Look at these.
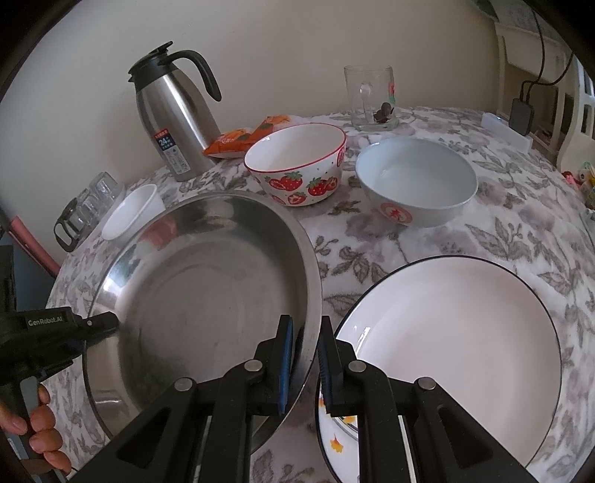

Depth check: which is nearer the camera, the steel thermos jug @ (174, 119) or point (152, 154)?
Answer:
The steel thermos jug @ (174, 119)
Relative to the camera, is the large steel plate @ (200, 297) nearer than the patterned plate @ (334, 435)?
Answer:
No
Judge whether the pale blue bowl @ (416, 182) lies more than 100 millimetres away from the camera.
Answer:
Yes
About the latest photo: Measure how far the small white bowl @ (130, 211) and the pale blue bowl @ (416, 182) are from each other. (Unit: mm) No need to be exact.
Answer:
Approx. 420 millimetres
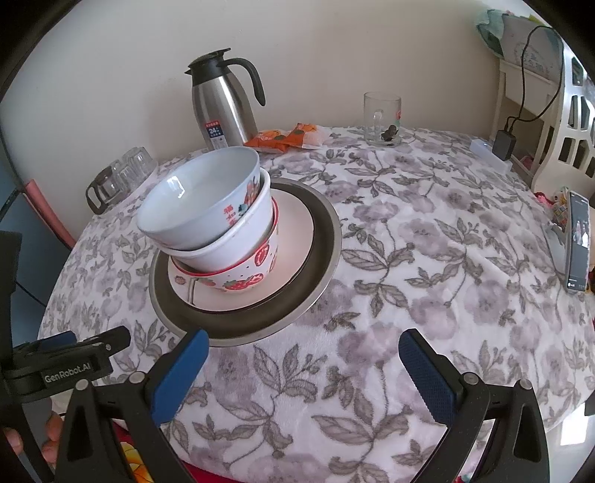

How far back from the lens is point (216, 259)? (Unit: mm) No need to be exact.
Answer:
Approx. 162 millimetres
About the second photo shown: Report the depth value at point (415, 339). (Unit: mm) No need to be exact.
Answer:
Approx. 92 millimetres
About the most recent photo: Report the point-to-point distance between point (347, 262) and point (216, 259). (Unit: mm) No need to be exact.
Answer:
Approx. 167 millimetres
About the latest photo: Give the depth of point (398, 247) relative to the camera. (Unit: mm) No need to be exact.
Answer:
Approx. 276 millimetres
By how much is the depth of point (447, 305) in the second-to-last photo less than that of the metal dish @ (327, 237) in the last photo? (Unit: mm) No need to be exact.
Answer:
87 millimetres
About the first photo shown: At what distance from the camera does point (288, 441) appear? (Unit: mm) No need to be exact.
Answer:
Approx. 121 millimetres
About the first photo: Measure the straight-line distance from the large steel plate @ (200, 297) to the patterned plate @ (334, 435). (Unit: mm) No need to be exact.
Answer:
Approx. 145 millimetres
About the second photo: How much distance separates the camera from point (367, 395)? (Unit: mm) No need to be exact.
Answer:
Approx. 186 millimetres
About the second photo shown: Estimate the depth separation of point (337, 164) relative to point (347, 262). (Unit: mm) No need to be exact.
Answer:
Approx. 130 millimetres
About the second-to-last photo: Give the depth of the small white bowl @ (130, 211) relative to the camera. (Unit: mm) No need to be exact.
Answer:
Approx. 302 millimetres
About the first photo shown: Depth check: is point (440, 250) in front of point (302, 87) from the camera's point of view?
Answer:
Yes
